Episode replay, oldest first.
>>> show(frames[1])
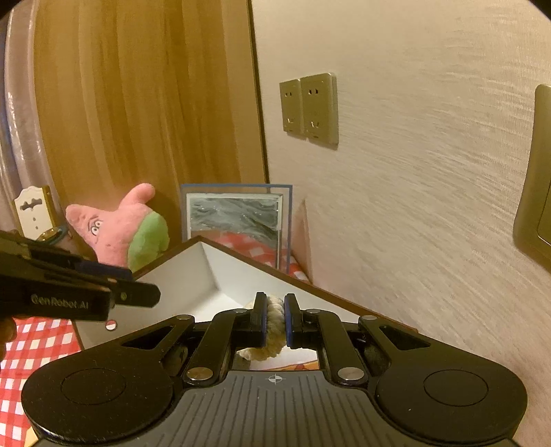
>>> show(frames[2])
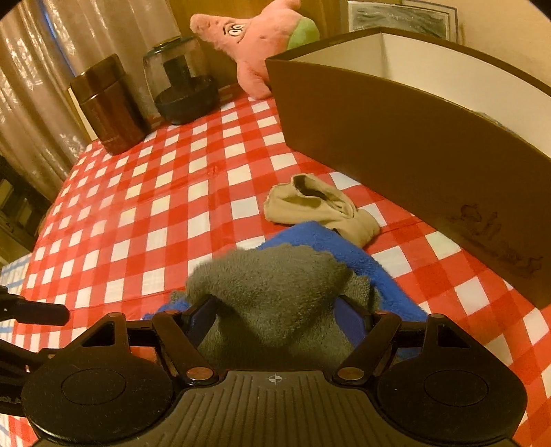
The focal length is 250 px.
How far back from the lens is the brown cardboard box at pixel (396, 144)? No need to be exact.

The brown cardboard box at pixel (396, 144) sits about 7 inches away.

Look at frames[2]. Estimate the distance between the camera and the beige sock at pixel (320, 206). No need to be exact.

9 inches from the camera.

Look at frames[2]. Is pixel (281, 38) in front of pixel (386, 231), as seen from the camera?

no

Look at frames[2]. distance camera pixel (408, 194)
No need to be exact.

Looks like 8 inches.

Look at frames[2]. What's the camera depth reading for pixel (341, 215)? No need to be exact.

Roughly 8 inches.

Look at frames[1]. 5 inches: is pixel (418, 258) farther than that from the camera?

yes

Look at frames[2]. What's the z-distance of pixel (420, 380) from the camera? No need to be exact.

Estimated at 2 inches.

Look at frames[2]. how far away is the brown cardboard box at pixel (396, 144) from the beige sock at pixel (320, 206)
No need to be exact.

The distance is about 3 inches.

